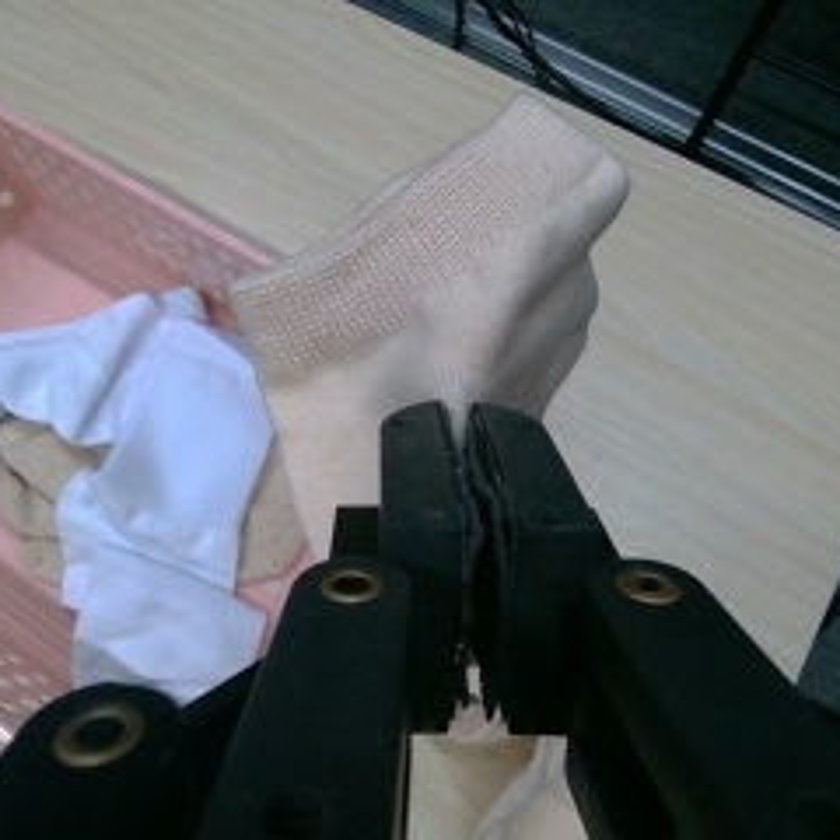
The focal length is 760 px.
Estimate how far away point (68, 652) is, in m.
0.355
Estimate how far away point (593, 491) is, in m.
0.380
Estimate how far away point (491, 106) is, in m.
0.451
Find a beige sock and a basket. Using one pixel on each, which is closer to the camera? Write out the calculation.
Beige sock: pixel (432, 306), depth ≈ 13.6 cm
Basket: pixel (40, 236), depth ≈ 42.4 cm
Depths: 13.6 < 42.4
Closer to the camera: beige sock
